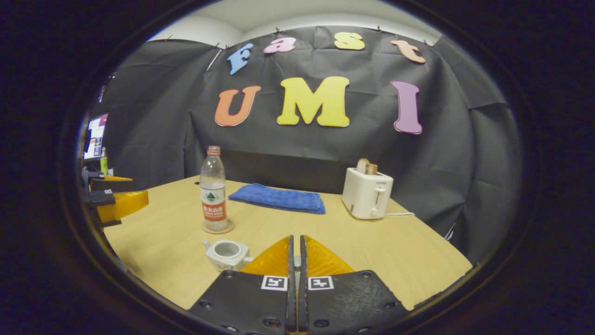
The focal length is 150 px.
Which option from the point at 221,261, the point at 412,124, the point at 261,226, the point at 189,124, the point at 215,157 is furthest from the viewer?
the point at 189,124

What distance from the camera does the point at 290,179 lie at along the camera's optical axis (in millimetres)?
792

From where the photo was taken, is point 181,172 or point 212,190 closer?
point 212,190

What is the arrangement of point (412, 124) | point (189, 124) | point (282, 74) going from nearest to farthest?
point (412, 124) < point (282, 74) < point (189, 124)

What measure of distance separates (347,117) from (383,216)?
0.50 m

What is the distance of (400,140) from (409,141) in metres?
0.05

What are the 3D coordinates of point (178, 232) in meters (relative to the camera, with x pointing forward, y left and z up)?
(0.279, 0.291, -0.147)

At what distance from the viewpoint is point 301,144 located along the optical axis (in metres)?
0.72

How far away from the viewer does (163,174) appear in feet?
2.36

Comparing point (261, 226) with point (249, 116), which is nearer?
point (261, 226)

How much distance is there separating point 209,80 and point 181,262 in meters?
1.12

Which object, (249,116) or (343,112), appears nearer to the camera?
(343,112)

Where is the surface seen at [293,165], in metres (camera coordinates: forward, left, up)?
(0.764, 0.004, 0.087)

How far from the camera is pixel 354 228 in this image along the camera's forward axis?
0.41 m

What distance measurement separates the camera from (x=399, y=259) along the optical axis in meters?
0.23

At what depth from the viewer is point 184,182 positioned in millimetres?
726

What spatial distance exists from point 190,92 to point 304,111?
0.79 meters

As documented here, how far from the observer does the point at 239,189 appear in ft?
1.99

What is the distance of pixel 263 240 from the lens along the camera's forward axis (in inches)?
13.03

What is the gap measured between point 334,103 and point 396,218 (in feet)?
2.05

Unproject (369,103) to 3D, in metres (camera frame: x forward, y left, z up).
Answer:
(0.562, -0.346, 0.401)

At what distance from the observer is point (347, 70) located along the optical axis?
1.805 ft

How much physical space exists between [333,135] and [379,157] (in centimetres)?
24.4
